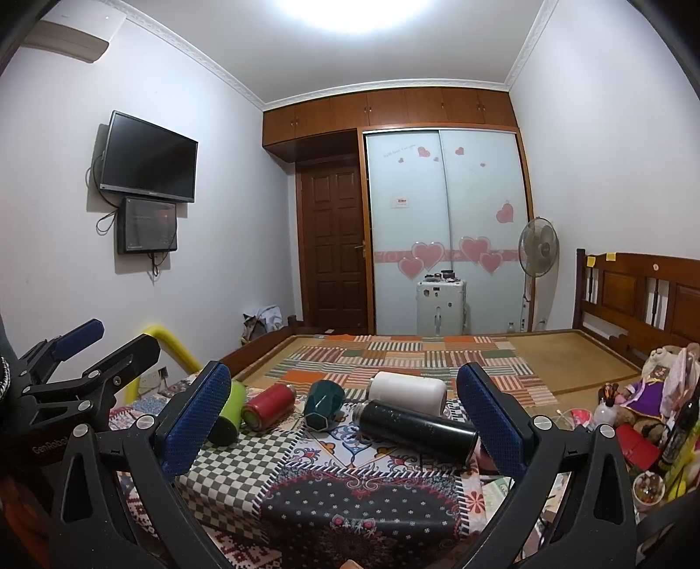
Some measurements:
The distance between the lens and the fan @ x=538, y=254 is 1.51 meters.
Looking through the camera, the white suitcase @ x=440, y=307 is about 1.89 meters away.
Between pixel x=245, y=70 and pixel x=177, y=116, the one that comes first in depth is pixel x=177, y=116.
